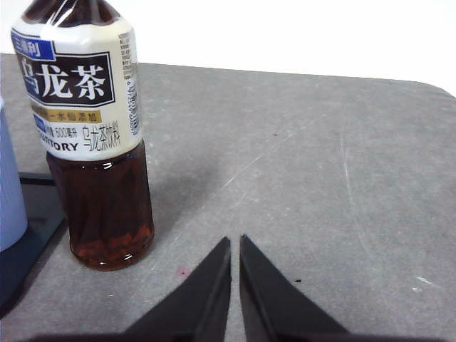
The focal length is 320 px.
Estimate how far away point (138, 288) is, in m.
0.234
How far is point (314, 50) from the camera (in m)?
0.650
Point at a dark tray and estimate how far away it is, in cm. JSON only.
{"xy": [43, 208], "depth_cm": 28.8}
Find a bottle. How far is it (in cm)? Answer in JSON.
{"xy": [75, 48], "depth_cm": 15.8}
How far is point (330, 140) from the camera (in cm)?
44.5
